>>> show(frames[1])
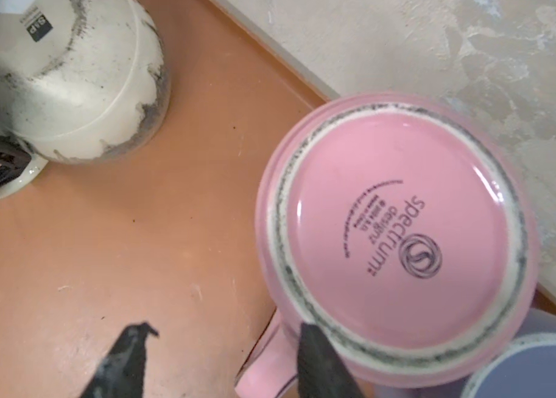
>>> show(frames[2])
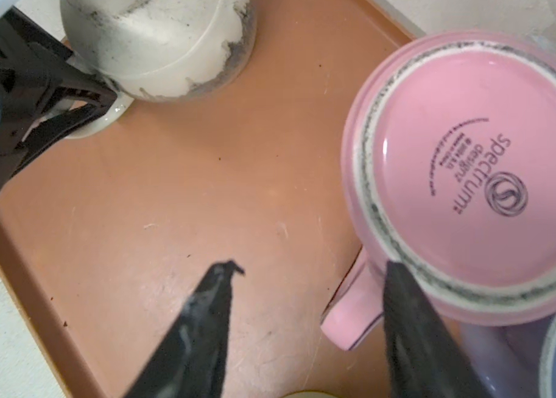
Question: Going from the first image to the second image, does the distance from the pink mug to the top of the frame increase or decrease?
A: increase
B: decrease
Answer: B

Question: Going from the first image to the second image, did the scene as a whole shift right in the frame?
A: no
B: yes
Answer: B

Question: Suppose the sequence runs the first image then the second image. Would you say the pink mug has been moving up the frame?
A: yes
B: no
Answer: A

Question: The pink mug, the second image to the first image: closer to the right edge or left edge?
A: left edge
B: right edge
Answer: A

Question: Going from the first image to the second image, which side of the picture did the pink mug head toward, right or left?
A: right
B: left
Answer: A

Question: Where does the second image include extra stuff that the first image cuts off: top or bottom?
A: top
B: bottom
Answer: B

